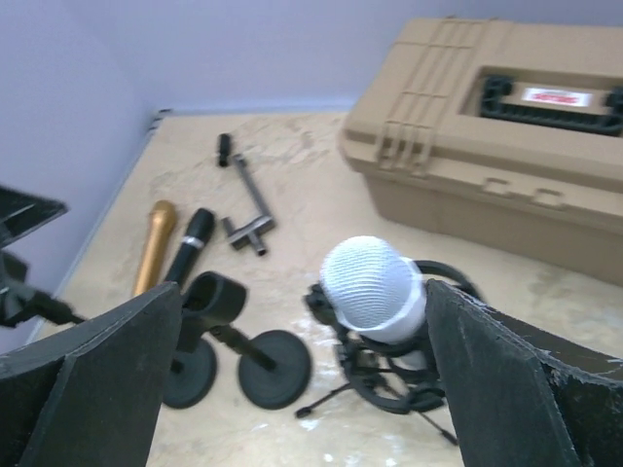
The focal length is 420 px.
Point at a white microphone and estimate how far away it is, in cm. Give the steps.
Position in the image: (372, 279)
Edges: (334, 309), (418, 269)
Span in pixels = √((418 - 334)² + (309 - 269)²) = 93 px
Physical span ≈ 5.0 cm
Depth = focal length × physical span / span in pixels = 420 × 5.0 / 93 = 22.6 cm
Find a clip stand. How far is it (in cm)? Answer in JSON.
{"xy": [274, 362], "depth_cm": 57.8}
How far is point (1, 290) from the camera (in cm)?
37.4
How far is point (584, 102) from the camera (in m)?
0.433
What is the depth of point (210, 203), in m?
0.806
